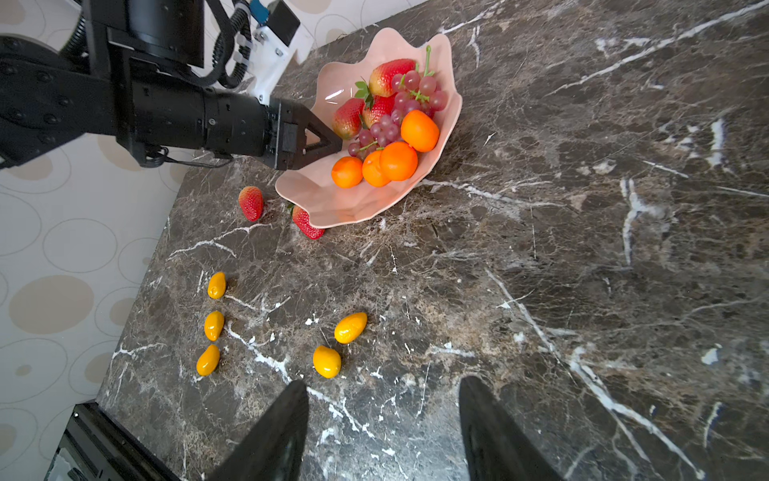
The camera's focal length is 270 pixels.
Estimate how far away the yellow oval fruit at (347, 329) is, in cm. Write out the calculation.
Actual size ≈ 3.9 cm
Opposite edges: (337, 340), (364, 313)
Apparent size = sqrt((364 - 337)^2 + (340 - 313)^2) = 38 px
Depth = focal length * actual size / apparent size = 270 * 3.9 / 38 = 27.7 cm
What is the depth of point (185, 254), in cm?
53.6
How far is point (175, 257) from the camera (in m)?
0.552
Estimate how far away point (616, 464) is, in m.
0.182
